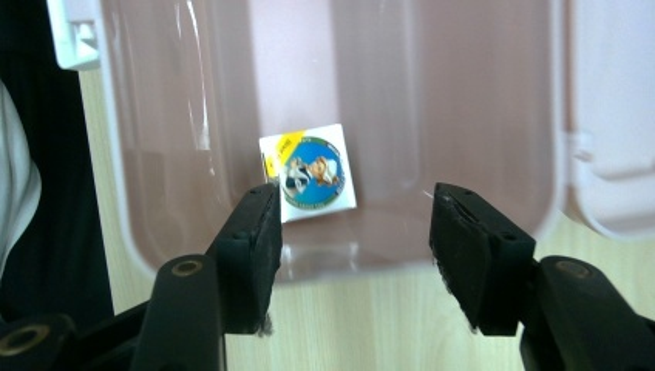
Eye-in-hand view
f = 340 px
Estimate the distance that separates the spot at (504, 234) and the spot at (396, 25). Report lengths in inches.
approximately 8.0in
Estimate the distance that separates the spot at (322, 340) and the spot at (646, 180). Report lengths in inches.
approximately 9.1in
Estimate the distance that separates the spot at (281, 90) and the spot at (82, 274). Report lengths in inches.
approximately 9.4in
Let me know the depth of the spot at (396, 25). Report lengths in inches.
approximately 9.2in
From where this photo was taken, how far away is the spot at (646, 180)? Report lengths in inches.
approximately 7.3in
